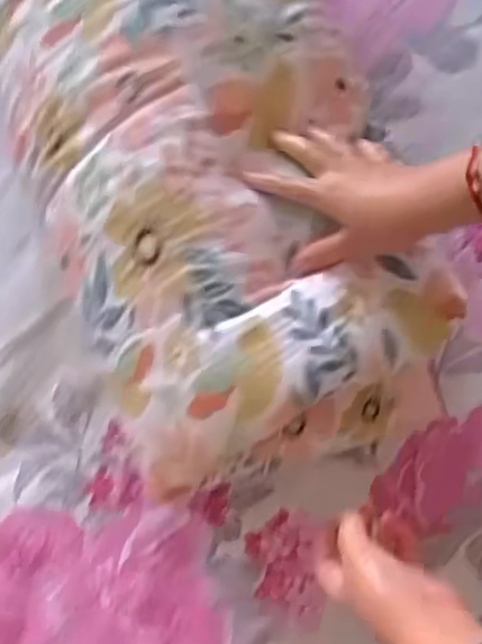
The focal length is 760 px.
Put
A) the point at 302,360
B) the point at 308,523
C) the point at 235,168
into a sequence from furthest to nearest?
the point at 308,523 → the point at 235,168 → the point at 302,360

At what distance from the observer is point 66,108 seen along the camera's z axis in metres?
0.663

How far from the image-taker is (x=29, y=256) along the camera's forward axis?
0.733 m

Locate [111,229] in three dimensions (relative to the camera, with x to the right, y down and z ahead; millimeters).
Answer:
(-103, -72, 620)

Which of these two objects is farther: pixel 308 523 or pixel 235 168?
pixel 308 523

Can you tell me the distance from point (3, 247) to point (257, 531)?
1.184 feet

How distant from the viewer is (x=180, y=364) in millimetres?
586

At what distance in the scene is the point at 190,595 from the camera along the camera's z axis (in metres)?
0.670

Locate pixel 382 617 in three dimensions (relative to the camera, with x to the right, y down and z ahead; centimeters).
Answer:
(8.9, 18.6, 46.3)

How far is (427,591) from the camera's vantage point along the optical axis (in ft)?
1.541

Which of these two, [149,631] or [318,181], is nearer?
[318,181]

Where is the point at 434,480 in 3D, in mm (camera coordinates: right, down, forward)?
(182, 150, 703)

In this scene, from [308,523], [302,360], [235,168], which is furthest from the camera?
[308,523]

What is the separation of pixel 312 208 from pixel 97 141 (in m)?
0.185

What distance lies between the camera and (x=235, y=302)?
0.590 meters

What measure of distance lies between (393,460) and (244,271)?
243mm

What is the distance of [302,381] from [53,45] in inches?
14.02

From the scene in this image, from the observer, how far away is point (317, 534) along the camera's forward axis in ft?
2.273

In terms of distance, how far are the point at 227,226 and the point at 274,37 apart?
175 millimetres

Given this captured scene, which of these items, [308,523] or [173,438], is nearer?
[173,438]

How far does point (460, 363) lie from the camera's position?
745 millimetres

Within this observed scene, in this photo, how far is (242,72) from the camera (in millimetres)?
643

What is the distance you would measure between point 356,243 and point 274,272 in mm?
71
